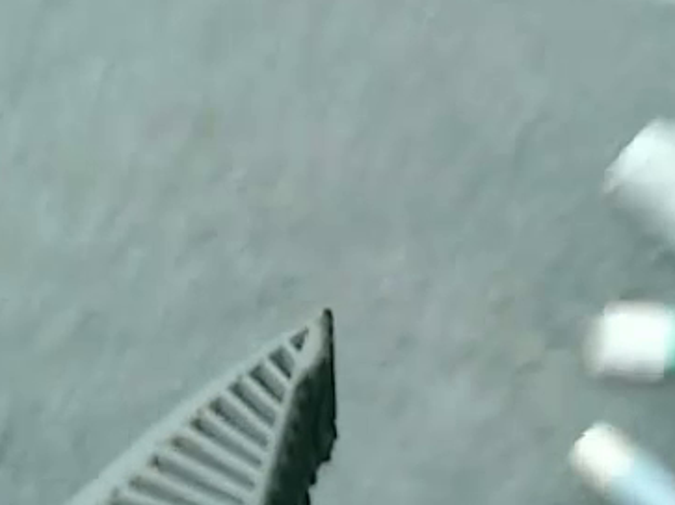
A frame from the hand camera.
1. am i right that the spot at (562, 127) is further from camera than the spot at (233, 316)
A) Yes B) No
A) Yes
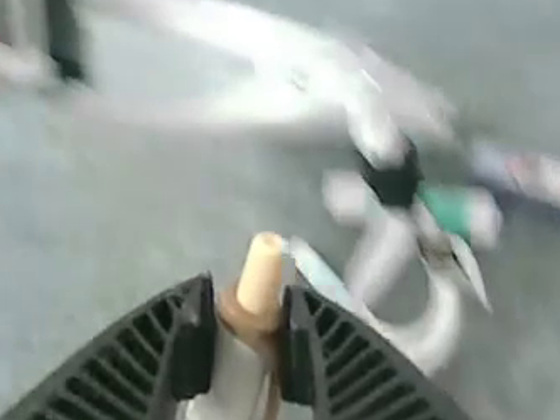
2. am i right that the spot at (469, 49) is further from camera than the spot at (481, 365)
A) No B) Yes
B) Yes
